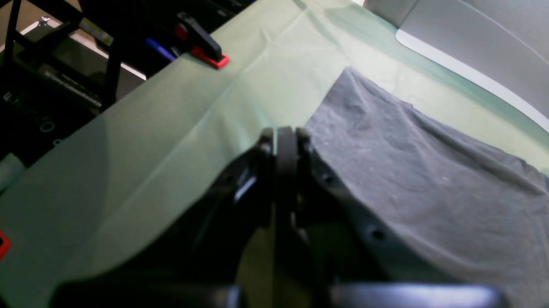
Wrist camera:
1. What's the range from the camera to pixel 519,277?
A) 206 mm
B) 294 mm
B) 294 mm
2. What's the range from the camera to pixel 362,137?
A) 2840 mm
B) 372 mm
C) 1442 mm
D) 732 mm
B) 372 mm
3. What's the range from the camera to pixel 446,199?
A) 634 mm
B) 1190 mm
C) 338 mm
C) 338 mm
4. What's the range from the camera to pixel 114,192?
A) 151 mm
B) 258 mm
B) 258 mm
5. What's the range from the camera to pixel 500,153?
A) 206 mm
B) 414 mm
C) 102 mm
B) 414 mm
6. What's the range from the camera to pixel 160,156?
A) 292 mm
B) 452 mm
A) 292 mm
